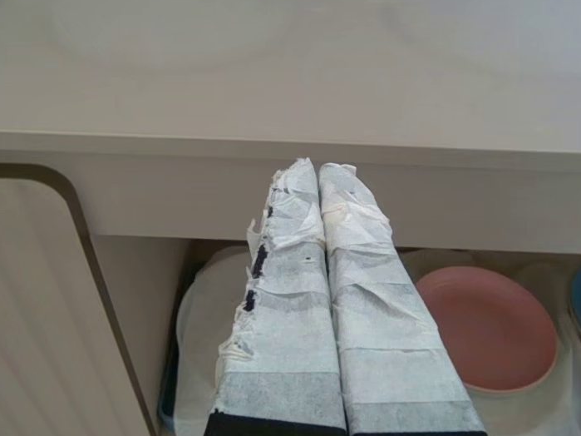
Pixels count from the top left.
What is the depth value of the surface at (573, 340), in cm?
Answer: 71.7 cm
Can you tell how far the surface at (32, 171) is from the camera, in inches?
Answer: 14.0 in
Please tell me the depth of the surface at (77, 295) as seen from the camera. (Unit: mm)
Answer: 441 mm
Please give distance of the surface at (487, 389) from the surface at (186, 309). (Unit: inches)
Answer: 15.7 in
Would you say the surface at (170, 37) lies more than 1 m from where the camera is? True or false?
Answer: false
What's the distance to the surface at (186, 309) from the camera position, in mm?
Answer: 739 mm
